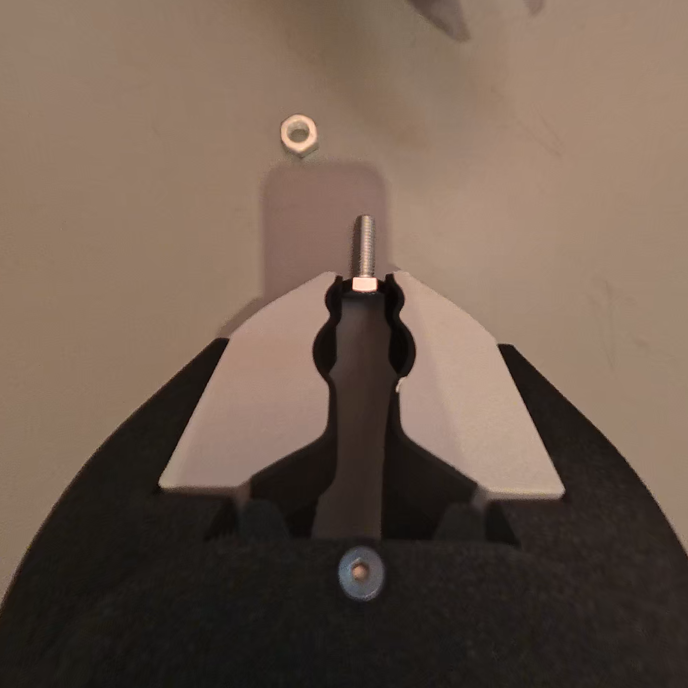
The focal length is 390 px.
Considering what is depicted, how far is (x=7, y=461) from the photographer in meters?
0.15

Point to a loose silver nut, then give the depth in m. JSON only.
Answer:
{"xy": [298, 134], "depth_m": 0.146}

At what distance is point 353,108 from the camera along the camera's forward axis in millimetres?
144

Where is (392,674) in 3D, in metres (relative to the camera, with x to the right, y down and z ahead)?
(0.005, 0.035, 0.045)

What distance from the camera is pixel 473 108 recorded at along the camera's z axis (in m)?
0.14

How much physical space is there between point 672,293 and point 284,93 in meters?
0.17

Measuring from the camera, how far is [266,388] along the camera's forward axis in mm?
83

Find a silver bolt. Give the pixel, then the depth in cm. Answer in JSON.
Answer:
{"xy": [363, 247], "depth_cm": 13.5}

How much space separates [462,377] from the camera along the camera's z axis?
0.08 meters

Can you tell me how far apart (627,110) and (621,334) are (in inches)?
3.56

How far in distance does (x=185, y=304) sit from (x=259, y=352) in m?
0.07

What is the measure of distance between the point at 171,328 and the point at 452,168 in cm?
12.5

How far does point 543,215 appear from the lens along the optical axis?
0.476ft

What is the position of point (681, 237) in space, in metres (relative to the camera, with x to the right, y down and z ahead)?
(0.135, -0.043, 0.144)

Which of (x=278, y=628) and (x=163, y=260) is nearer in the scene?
(x=278, y=628)

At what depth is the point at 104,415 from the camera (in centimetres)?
15.3

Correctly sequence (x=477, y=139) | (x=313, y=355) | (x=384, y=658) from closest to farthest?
(x=384, y=658), (x=313, y=355), (x=477, y=139)

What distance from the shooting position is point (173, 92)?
0.14 m

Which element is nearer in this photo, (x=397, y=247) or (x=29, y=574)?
(x=29, y=574)
